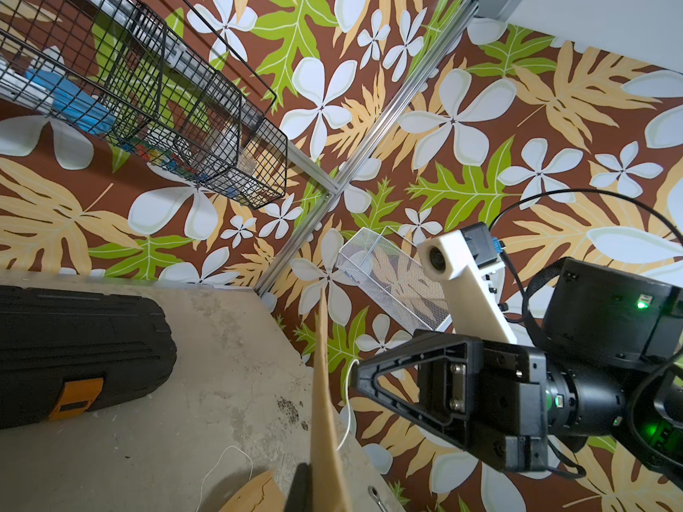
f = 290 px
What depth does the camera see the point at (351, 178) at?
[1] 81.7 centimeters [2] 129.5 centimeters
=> 1
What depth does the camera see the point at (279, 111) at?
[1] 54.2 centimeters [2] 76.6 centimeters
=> 1
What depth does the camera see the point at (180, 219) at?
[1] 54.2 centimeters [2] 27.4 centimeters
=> 1
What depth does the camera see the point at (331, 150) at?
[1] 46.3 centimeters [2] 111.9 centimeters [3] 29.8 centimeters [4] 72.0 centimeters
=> 4
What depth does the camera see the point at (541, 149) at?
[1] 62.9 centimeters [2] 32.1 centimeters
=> 1
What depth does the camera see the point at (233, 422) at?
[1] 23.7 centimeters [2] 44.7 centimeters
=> 2
